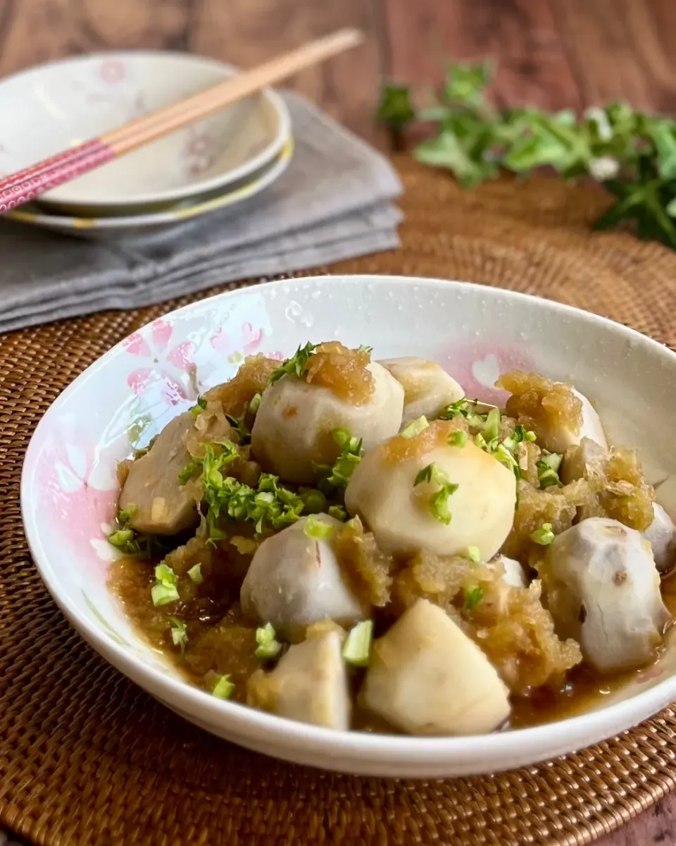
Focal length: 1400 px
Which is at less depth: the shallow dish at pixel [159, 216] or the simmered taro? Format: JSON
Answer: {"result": "simmered taro"}
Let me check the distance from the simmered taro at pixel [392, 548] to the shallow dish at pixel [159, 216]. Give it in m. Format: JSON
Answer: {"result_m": 0.232}
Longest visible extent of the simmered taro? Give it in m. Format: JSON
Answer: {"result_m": 0.153}
